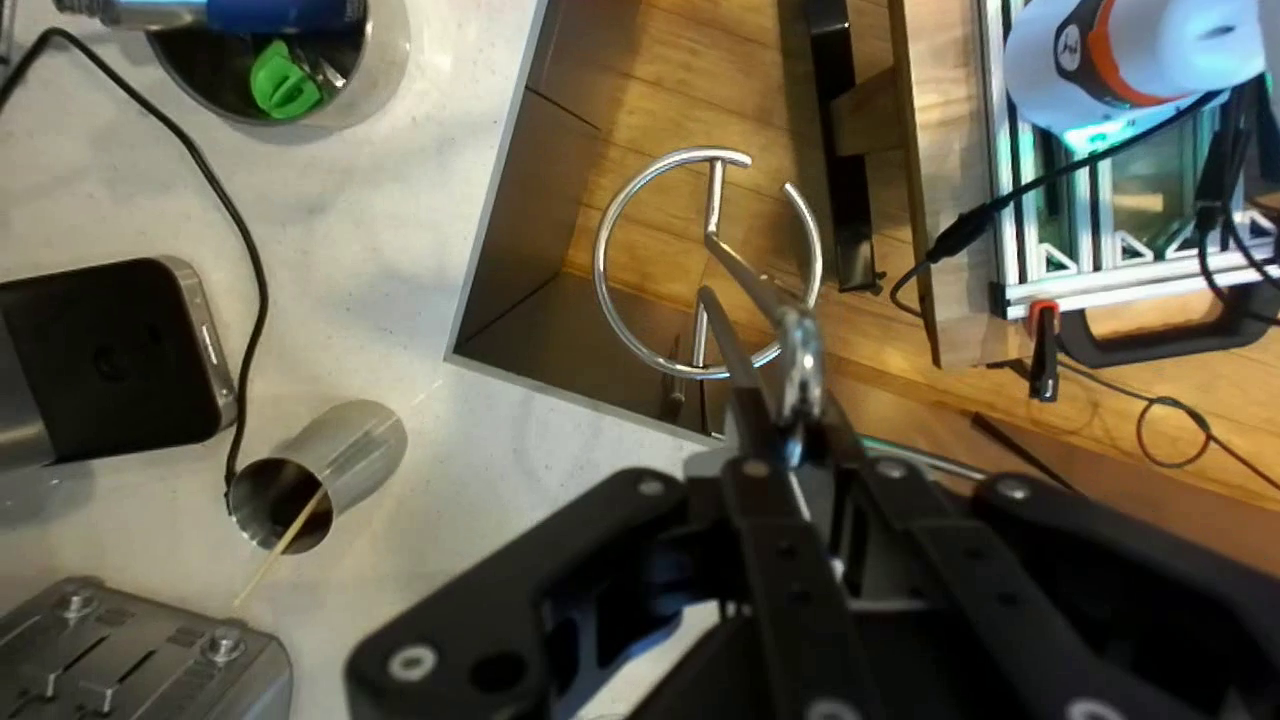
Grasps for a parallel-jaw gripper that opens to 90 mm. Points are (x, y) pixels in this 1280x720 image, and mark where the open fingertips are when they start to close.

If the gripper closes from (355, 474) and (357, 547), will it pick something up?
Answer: No

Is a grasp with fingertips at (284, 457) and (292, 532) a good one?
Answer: No

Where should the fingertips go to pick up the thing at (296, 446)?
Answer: [[253, 452], [334, 532]]

